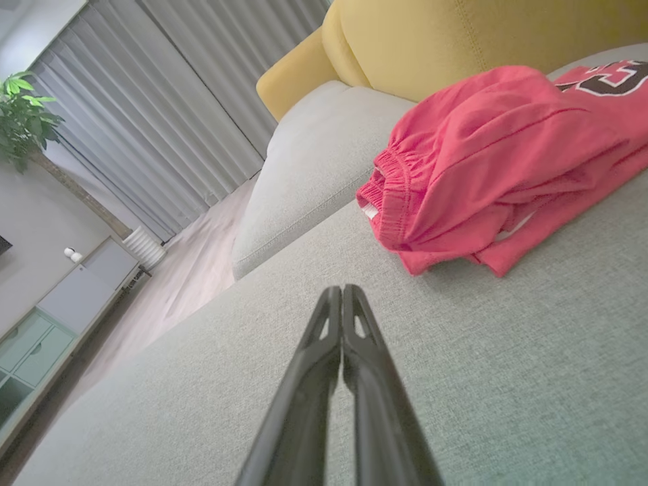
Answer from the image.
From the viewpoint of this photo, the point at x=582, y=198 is 19.5 cm away.
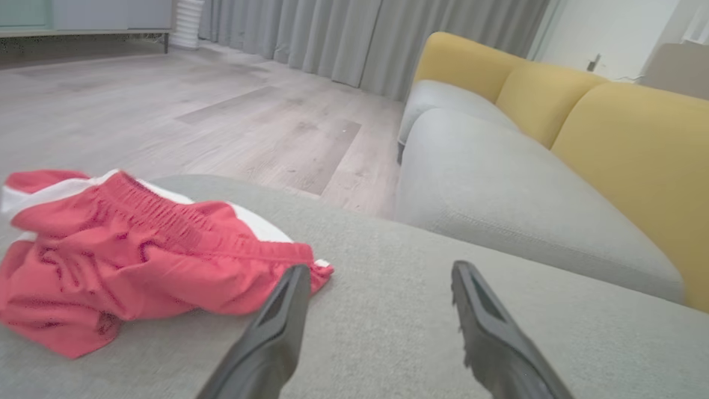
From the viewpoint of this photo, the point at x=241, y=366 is 7.0 cm away.
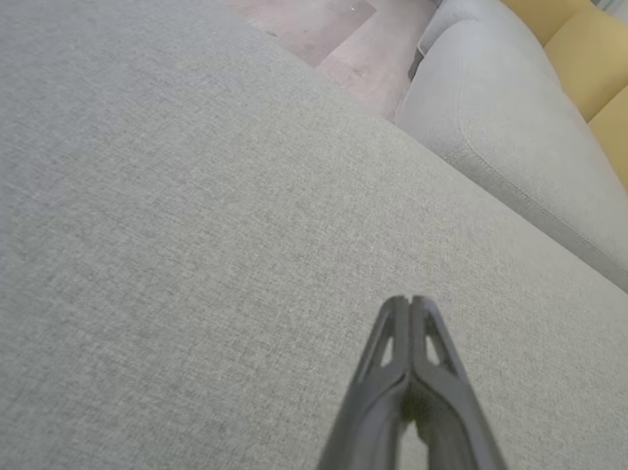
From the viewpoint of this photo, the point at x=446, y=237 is 30.0 cm away.
